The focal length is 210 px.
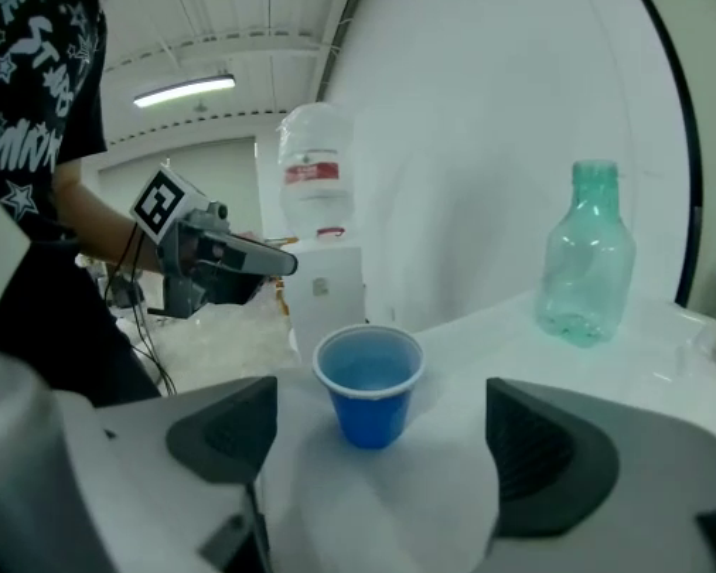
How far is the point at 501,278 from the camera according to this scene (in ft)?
1.59

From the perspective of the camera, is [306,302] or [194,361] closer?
[306,302]

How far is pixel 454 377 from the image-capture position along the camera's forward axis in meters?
0.20

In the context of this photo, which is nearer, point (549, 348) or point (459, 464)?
point (459, 464)

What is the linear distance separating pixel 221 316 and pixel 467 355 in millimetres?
2571

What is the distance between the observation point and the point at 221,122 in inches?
109.29

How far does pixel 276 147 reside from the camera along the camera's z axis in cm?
315.9

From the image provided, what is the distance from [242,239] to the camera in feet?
0.73

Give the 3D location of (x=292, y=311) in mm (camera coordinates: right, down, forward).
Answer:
(-238, 93, 758)

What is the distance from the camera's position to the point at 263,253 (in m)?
0.23

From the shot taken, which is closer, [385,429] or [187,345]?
[385,429]

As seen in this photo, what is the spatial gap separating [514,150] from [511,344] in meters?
0.44

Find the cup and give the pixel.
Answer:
(370, 382)

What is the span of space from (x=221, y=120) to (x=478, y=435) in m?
4.66

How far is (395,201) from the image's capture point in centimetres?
98.6

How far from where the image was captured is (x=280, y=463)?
12.8 cm

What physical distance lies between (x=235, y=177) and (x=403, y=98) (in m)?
3.50

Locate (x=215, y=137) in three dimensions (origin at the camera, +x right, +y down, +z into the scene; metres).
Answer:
(-2.502, -2.495, 2.848)
